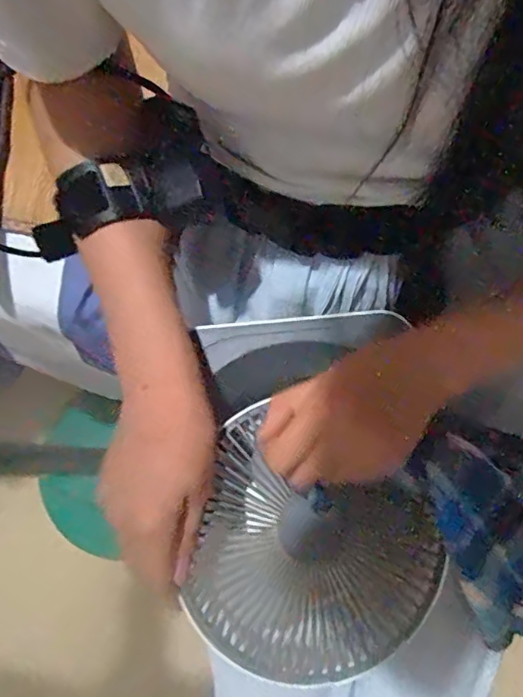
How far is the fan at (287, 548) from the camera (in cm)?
33.9
